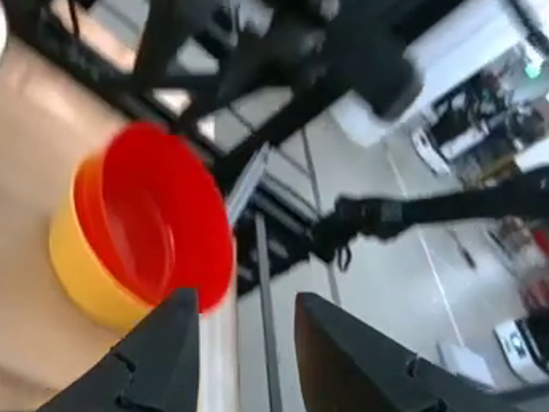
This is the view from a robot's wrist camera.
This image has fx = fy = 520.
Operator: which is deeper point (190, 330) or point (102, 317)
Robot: Point (102, 317) is further away.
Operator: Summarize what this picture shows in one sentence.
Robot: A wrist or gripper camera looks past dark gripper fingers at nested red and yellow bowls on a light tabletop, with black robotic equipment and a pale floor beyond.
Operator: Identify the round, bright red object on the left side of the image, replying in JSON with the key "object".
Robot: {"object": "bowl"}
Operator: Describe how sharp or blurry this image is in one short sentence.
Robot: The image is blurry overall, with soft edges on most objects.
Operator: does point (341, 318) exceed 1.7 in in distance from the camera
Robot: yes
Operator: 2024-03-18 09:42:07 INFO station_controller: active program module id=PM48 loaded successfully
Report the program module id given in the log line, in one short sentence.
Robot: The program module id is PM48.
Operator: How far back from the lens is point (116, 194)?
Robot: I'd say 13.1 in.
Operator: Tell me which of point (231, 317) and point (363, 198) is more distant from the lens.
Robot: That's point (363, 198).
